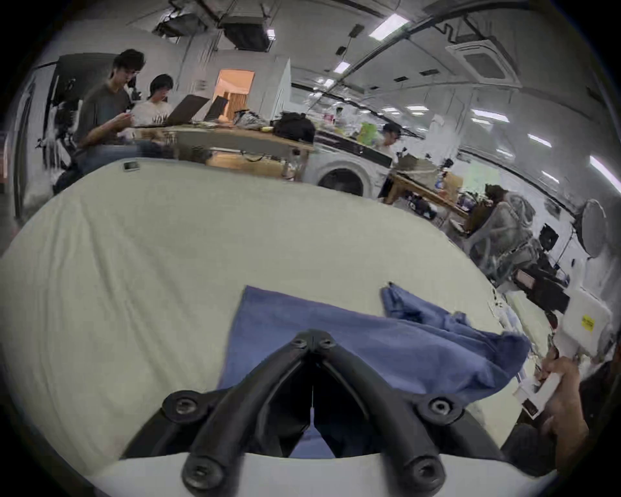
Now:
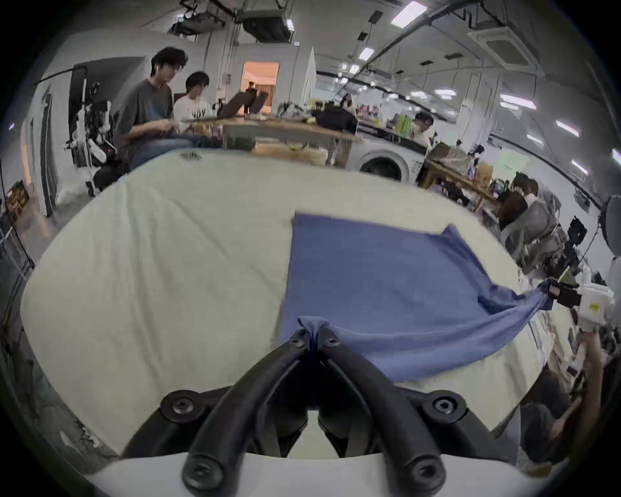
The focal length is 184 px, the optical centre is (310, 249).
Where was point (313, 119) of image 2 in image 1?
[270, 128]
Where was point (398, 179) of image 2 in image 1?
[359, 194]
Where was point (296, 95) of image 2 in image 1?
[267, 106]
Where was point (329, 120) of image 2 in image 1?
[285, 127]
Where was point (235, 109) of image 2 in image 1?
[186, 115]
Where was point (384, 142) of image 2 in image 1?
[344, 152]
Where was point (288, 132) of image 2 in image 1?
[240, 140]
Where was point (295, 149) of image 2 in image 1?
[252, 161]
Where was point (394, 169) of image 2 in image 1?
[357, 182]
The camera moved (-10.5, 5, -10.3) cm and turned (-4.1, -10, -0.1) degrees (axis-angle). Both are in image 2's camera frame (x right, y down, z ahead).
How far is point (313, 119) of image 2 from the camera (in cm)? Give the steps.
Same point in image 1: (270, 128)
Lens distortion: too large to triangulate
Depth by eye ~ 104.6 cm
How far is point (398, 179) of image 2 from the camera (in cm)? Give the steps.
Same point in image 1: (359, 194)
Lens distortion: too large to triangulate
Depth by eye ~ 128.3 cm
